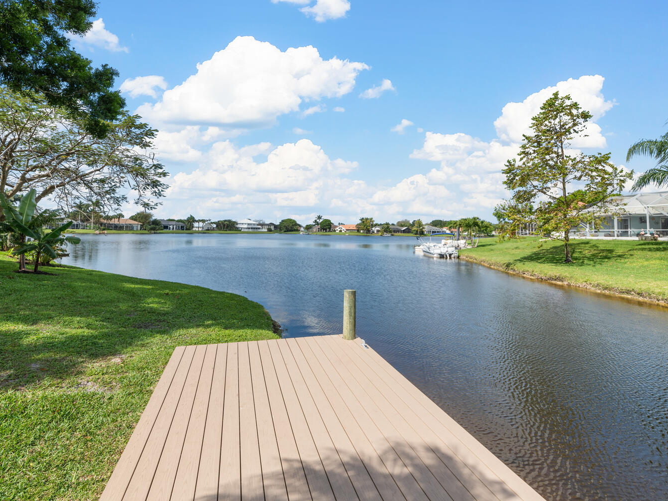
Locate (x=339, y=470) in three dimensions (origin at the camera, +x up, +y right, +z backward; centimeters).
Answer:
(-197, 4, -308)

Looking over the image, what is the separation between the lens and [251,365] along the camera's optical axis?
566cm

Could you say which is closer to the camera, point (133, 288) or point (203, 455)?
point (203, 455)

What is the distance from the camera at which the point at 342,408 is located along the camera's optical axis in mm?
4234

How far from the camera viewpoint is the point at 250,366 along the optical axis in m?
5.63

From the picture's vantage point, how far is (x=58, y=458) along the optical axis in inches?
138

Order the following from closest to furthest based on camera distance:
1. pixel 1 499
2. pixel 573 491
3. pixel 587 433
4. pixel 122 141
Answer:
1. pixel 1 499
2. pixel 573 491
3. pixel 587 433
4. pixel 122 141

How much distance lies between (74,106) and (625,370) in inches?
639

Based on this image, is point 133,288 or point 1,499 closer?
point 1,499

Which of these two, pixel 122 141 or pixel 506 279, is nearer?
pixel 122 141

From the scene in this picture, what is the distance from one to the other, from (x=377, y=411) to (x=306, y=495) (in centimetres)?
161

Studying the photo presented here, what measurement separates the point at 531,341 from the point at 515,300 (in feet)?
21.3

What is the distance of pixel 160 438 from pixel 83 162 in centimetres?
2024

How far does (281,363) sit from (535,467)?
3.93 meters

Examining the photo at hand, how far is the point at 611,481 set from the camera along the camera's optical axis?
441cm

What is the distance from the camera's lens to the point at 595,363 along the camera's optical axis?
8238 millimetres

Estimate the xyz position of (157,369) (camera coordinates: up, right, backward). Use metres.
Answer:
(-2.02, -2.99, -5.81)

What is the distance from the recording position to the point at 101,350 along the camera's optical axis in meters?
6.58

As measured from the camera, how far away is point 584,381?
7.29m

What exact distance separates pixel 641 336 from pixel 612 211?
20446 mm

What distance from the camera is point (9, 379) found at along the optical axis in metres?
5.07

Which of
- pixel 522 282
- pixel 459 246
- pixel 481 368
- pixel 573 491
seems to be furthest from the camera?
pixel 459 246

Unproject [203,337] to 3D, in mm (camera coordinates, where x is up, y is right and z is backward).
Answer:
(-2006, -3004, -7935)
